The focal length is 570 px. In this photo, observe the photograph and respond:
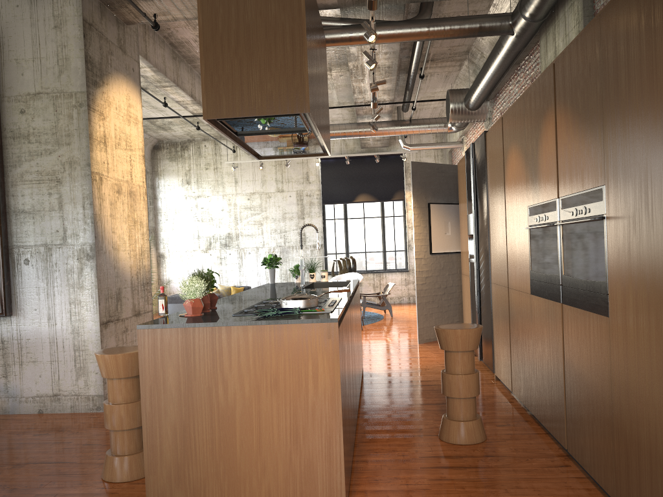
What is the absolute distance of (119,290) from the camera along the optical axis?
6.81 m

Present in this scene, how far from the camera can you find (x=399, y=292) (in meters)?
17.1

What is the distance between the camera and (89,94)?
6.29 metres

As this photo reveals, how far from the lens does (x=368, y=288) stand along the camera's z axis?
56.5 ft

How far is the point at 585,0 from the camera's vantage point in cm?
579

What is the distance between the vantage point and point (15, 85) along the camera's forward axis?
6.28 metres

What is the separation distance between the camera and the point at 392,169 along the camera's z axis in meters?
17.0

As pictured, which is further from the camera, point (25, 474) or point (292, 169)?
point (292, 169)

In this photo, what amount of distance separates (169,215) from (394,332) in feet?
30.5

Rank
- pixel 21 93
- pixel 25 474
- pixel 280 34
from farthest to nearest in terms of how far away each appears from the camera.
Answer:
1. pixel 21 93
2. pixel 25 474
3. pixel 280 34

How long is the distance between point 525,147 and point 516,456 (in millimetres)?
2662

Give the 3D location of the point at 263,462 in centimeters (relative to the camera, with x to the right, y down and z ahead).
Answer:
(-41, 119, 351)

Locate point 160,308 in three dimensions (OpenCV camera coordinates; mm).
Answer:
(-1207, 293, 4060)

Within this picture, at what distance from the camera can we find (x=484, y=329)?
747cm

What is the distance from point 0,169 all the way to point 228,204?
1128 cm

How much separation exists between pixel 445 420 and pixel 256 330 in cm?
222

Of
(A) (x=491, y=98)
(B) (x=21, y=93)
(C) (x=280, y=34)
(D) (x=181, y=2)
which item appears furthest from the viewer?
(A) (x=491, y=98)

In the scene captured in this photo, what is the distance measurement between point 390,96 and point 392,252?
6582 mm

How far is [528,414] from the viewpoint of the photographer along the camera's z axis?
5542mm

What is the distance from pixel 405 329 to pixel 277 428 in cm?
834

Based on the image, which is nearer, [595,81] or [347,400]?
[595,81]

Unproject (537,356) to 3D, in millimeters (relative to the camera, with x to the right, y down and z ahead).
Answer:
(1818, 795, 5075)

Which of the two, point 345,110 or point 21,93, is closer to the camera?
point 21,93
